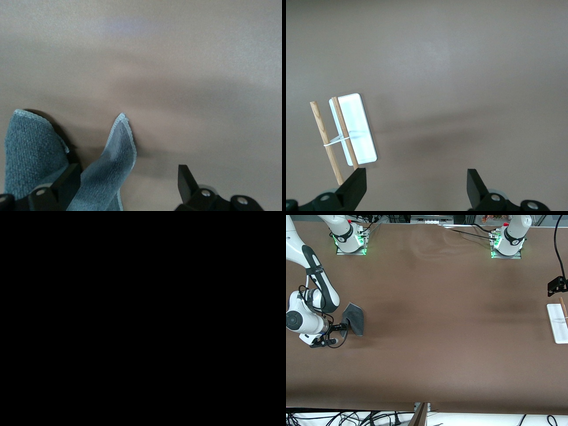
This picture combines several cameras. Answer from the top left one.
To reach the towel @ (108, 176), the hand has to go left.
